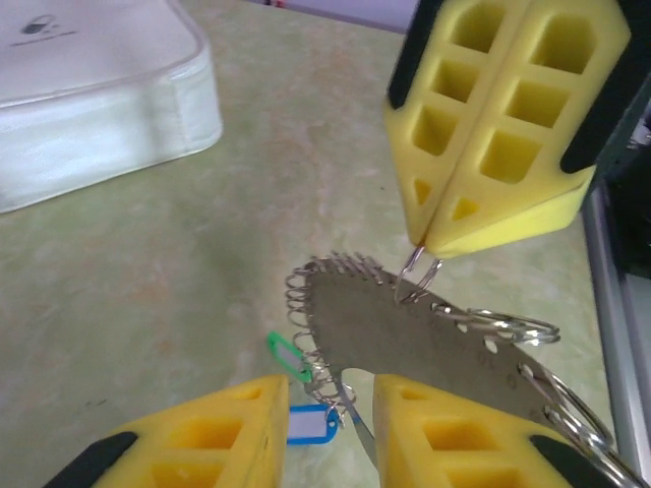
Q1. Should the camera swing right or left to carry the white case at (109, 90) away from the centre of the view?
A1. right

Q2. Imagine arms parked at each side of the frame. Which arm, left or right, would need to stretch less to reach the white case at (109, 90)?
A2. left

